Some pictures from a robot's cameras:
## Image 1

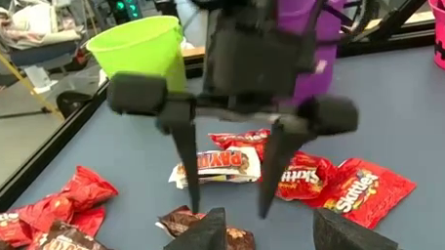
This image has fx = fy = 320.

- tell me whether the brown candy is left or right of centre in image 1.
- Left.
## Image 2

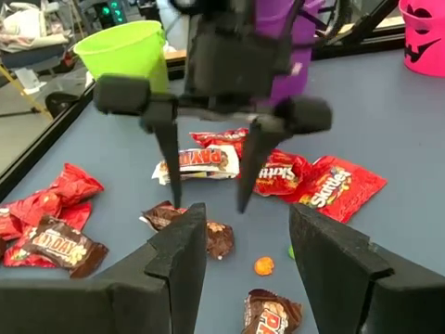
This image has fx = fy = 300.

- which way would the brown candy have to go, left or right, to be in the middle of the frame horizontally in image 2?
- Right.
